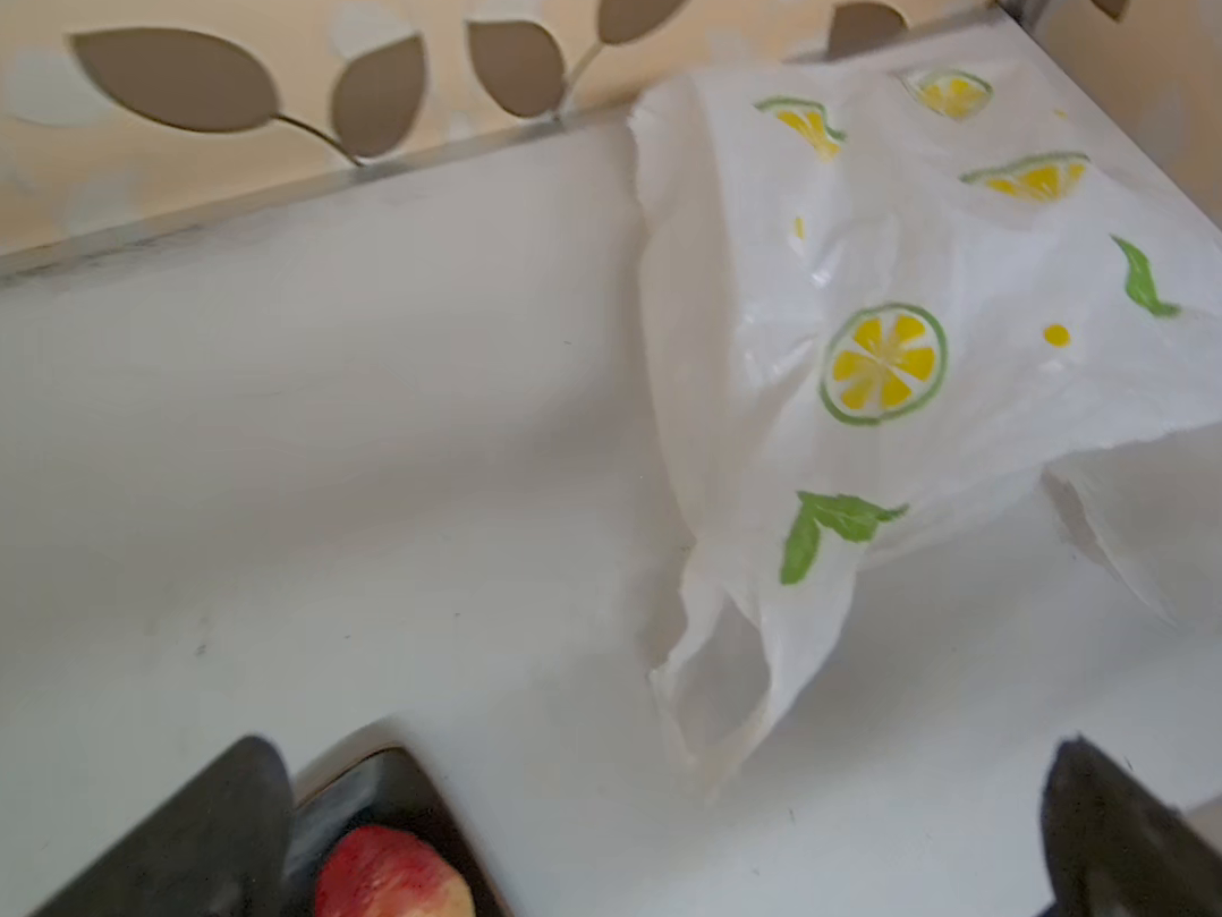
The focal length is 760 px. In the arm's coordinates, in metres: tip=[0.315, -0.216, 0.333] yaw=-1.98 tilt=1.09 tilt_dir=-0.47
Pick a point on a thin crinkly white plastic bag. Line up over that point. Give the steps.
Thin crinkly white plastic bag: pixel (936, 333)
Going straight down, the gripper lands at: (572, 897)
Gap right in the image ≈ 0.147 m
Gap up in the image ≈ 0.194 m
Image right, in the arm's axes = (cos(yaw), sin(yaw)) = (cos(-1.98), sin(-1.98)) = (-0.398, -0.917)
Image up, in the arm's axes = (-sin(yaw), cos(yaw)) = (0.917, -0.398)
Move = gap right × image right + gap up × image up = 0.147 × (-0.398, -0.917) + 0.194 × (0.917, -0.398) = (0.119, -0.212) m
Goal = tip + move = (0.315, -0.216) + (0.119, -0.212) = (0.434, -0.428) m
Distance to move = √(0.119² + (-0.212)²) = 0.243 m
Lined up to begin with (within 0.02 m)? 0.243 ≥ 0.02, so no
